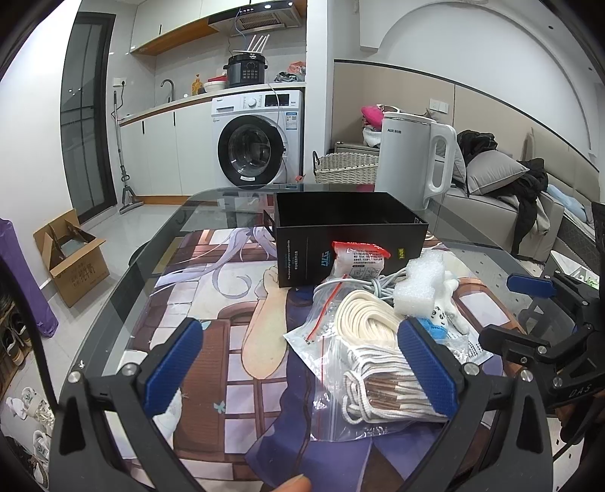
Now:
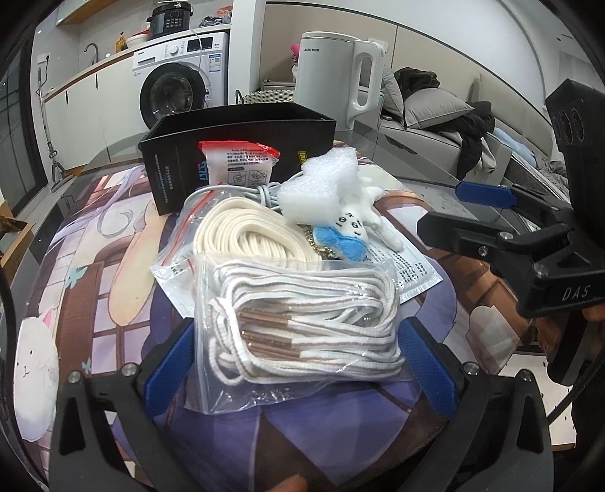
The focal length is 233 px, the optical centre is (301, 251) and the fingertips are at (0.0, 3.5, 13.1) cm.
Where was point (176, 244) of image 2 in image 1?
[317, 325]
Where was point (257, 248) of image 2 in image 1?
[376, 332]
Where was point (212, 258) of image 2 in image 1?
[346, 341]
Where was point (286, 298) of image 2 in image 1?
[395, 372]
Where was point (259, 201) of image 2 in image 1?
[372, 292]
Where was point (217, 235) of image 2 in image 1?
[350, 322]
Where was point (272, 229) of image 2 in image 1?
[386, 318]
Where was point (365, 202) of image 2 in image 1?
[447, 296]
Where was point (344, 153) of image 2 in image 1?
[435, 256]
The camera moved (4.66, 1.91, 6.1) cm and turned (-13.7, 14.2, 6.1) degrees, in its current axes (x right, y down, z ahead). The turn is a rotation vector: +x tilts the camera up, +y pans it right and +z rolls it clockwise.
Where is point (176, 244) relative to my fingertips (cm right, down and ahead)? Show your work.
Match in image 1: (317, 325)
Lens distortion: too large to triangulate
Estimated depth ≈ 12.6 cm
Right of the camera ≈ -7.5 cm
Down from the camera ≈ -0.4 cm
From the fingertips = (right, down, depth) − fingertips = (-7.5, -0.4, 12.6) − (0.0, 3.5, 13.1) = (-7.5, -3.9, -0.5) cm
Between the fingers? no
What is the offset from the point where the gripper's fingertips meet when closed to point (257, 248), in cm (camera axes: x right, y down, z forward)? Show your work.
Match in image 1: (376, 332)
Lens distortion: too large to triangulate
Estimated depth ≈ 13.5 cm
Right of the camera = (x − centre x) × depth / focal length = (257 − 301) × 13.5 / 233 = -2.5 cm
Down from the camera = (y − centre y) × depth / focal length = (248 − 251) × 13.5 / 233 = -0.2 cm
From the fingertips = (right, down, depth) − fingertips = (-2.5, -0.2, 13.5) − (0.0, 3.5, 13.1) = (-2.5, -3.7, 0.4) cm
Between the fingers? no
